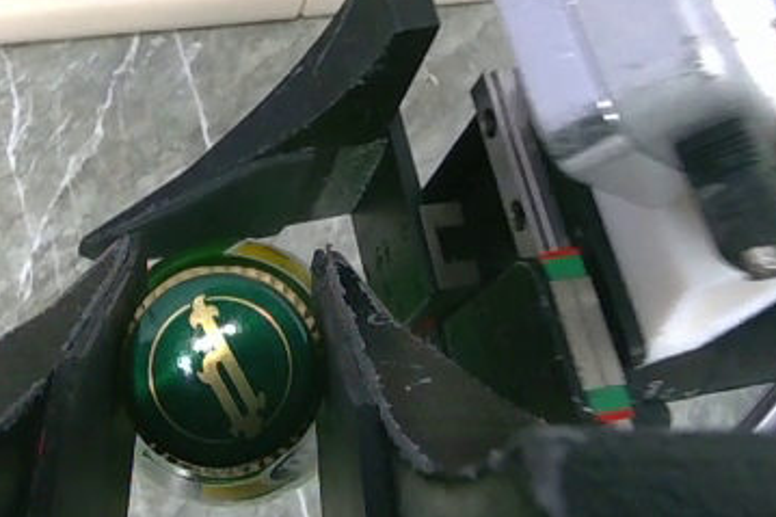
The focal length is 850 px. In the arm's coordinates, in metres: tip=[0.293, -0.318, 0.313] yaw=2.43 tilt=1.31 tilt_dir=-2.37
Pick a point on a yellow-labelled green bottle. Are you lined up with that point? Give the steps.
Yellow-labelled green bottle: pixel (225, 370)
Spot straight below the gripper: (78, 439)
Offset right in the picture ~ -0.013 m (measured in the arm's xy plane; from this camera angle, the point appears right of the landing spot)
Offset up in the picture ~ -0.027 m (measured in the arm's xy plane; from this camera angle, the point appears above the landing spot)
Picture right, in the arm's axes = (cos(yaw), sin(yaw)) = (cos(2.43), sin(2.43)) = (-0.757, 0.653)
Picture up, in the arm's axes = (-sin(yaw), cos(yaw)) = (-0.653, -0.757)
Move = offset right * picture right + offset up * picture up = -0.013 * (-0.757, 0.653) + (-0.027) * (-0.653, -0.757) = (0.027, 0.012) m
Goal = tip + move = (0.293, -0.318) + (0.027, 0.012) = (0.320, -0.306) m
Length of the move = sqrt(0.027**2 + 0.012**2) = 0.030 m
Lined up (within 0.02 m)? 0.030 >= 0.02, so no
